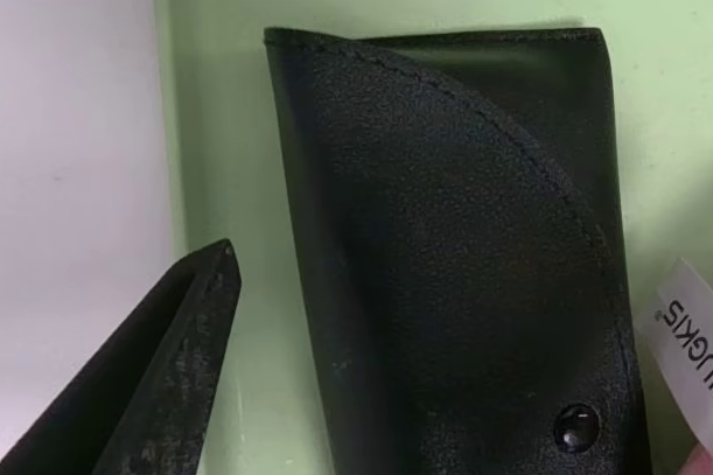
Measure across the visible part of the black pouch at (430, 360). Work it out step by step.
True span ≈ 6.4 cm
Opposite edges: (318, 372), (631, 339)
Span in pixels = √((631 − 318)² + (372 − 339)²) = 315 px
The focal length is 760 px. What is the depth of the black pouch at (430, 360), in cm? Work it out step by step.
Distance = focal length × true span / span in pixels = 760 × 6.4 / 315 = 15.4 cm
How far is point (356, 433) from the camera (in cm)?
15.5
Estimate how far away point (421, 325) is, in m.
0.145
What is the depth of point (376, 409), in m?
0.150
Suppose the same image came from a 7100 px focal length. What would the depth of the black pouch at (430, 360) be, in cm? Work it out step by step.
Distance = focal length × true span / span in pixels = 7100 × 6.4 / 315 = 144.3 cm
